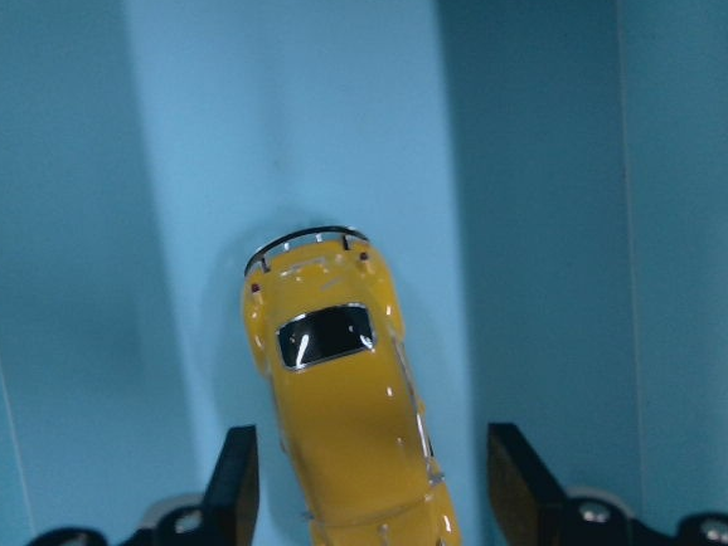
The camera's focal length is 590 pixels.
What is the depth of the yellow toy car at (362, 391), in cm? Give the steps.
Real size: about 3.8 cm
Edges: (279, 414), (410, 379)
Size in the image = sqrt((410 - 279)^2 + (414 - 379)^2) = 136 px
Depth = focal length * real size / size in the image = 590 * 3.8 / 136 = 16.5 cm
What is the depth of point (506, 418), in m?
0.212
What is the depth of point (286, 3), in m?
0.189
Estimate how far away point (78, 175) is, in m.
0.193
